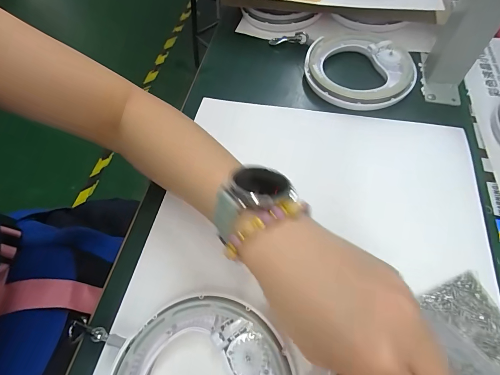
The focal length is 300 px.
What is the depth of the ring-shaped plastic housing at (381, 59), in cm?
38.2
